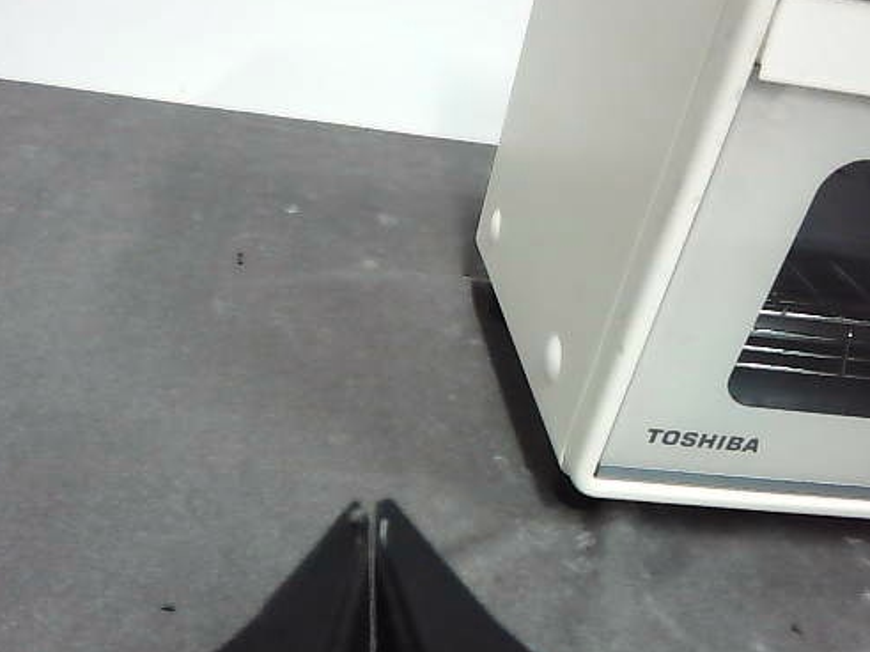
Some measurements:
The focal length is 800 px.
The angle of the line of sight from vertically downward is 60 deg.
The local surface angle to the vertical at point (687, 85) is 1 deg.
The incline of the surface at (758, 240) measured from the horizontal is 89 deg.
